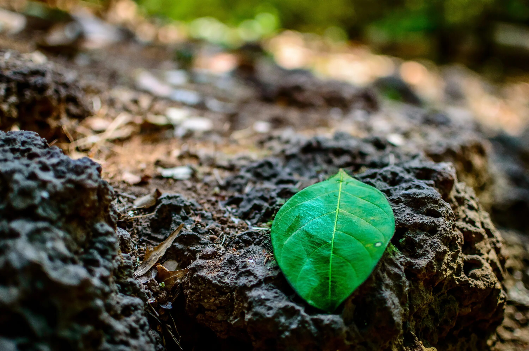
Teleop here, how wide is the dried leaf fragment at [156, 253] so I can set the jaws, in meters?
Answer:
0.008 m.
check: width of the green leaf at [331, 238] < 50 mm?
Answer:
No.
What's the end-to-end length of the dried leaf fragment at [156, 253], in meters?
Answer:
0.038 m.
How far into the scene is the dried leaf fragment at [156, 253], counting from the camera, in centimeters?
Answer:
26.8 cm.
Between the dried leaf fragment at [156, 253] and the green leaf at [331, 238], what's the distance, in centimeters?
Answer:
9.6 cm.
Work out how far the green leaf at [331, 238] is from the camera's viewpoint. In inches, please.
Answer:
9.3 in.
